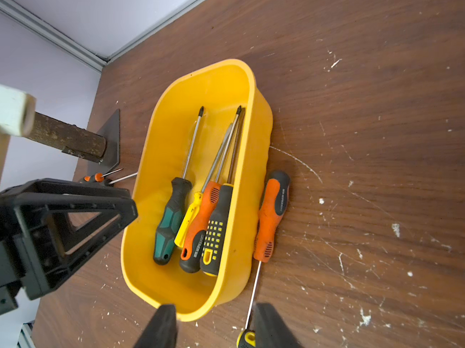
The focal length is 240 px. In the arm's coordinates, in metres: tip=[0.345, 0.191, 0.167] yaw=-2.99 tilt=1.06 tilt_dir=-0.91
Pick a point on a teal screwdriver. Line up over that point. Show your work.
Teal screwdriver: at (168, 227)
Where the gripper would land: (326, 305)
Offset right in the picture ~ -0.169 m
Offset up in the picture ~ 0.079 m
Picture right, in the arm's axes = (cos(yaw), sin(yaw)) = (cos(-2.99), sin(-2.99)) = (-0.989, -0.151)
Picture up, in the arm's axes = (-sin(yaw), cos(yaw)) = (0.151, -0.989)
Move = offset right * picture right + offset up * picture up = -0.169 * (-0.989, -0.151) + 0.079 * (0.151, -0.989) = (0.179, -0.053) m
Goal = tip + move = (0.345, 0.191) + (0.179, -0.053) = (0.524, 0.138) m
Length of the move = sqrt(0.179**2 + (-0.053)**2) = 0.187 m
Lined up to begin with (within 0.02 m)? 0.187 >= 0.02, so no
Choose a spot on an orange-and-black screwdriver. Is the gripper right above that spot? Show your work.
Orange-and-black screwdriver: at (276, 195)
Where the gripper would land: (326, 305)
Offset right in the picture ~ -0.022 m
Offset up in the picture ~ 0.088 m
Picture right, in the arm's axes = (cos(yaw), sin(yaw)) = (cos(-2.99), sin(-2.99)) = (-0.989, -0.151)
Picture up, in the arm's axes = (-sin(yaw), cos(yaw)) = (0.151, -0.989)
Move = offset right * picture right + offset up * picture up = -0.022 * (-0.989, -0.151) + 0.088 * (0.151, -0.989) = (0.035, -0.084) m
Goal = tip + move = (0.345, 0.191) + (0.035, -0.084) = (0.380, 0.107) m
Length of the move = sqrt(0.035**2 + (-0.084)**2) = 0.091 m
Lined up (within 0.02 m)? 0.091 >= 0.02, so no
